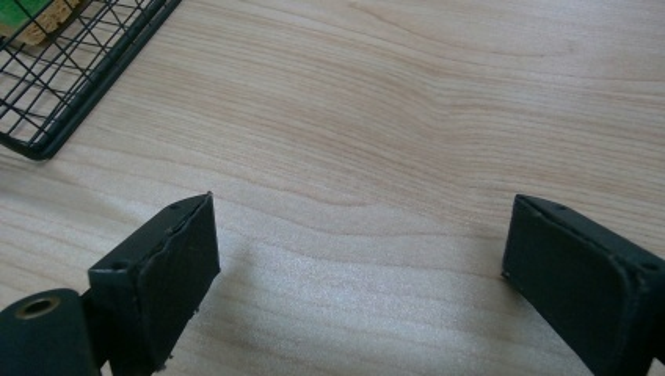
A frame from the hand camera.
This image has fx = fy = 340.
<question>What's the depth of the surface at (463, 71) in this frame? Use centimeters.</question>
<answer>13.7 cm</answer>
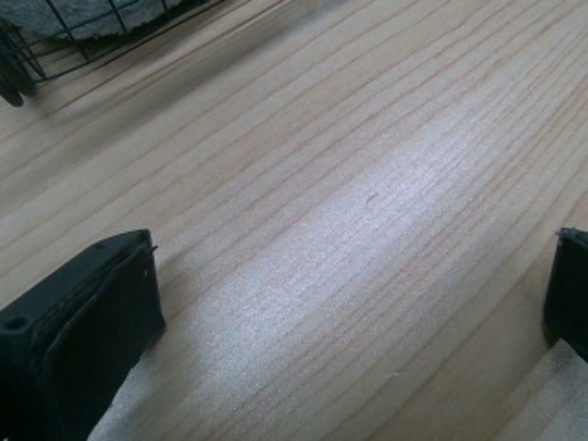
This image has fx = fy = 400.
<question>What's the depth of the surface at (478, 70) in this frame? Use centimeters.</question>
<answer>12.2 cm</answer>
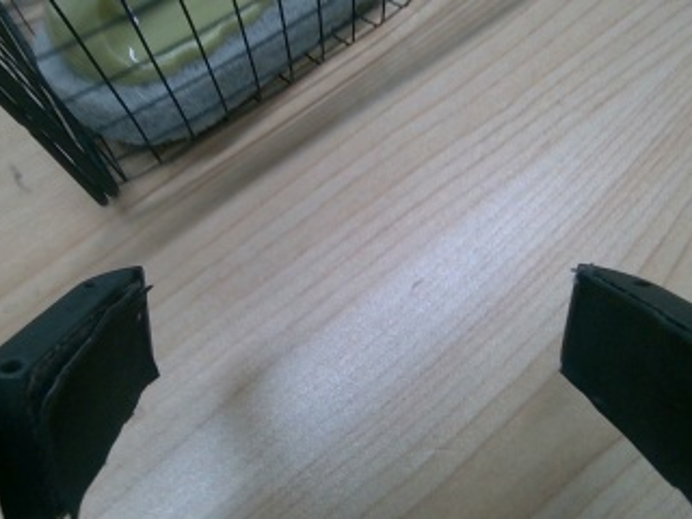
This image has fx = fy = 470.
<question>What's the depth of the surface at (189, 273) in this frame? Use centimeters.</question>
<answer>14.2 cm</answer>
